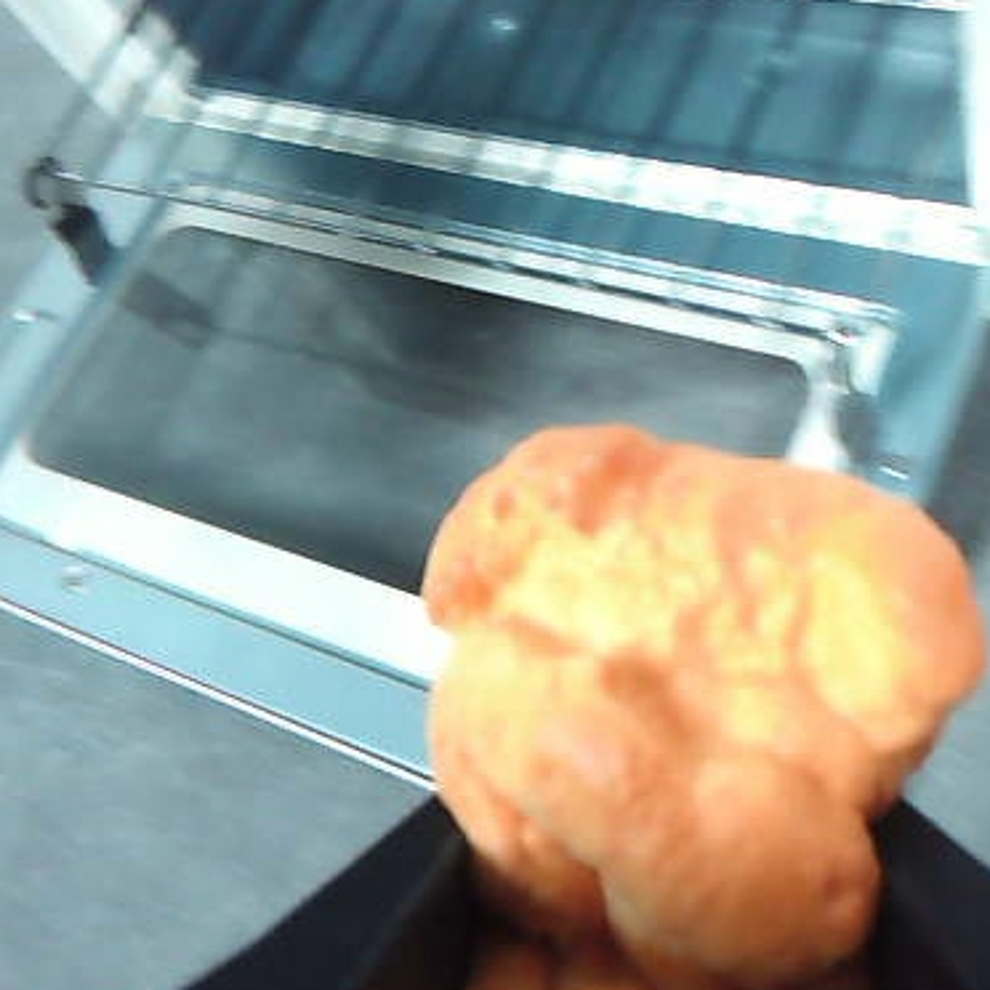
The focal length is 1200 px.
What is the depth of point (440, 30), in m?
0.41
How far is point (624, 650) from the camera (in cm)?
10.6
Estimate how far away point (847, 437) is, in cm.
29.2
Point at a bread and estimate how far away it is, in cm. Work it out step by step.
Pixel: (703, 640)
Opposite edges: (440, 791), (900, 791)
Size in pixels = 900 - 440 = 460 px
Actual size ≈ 4.2 cm
Depth = focal length × actual size / size in pixels = 1200 × 4.2 / 460 = 11.0 cm
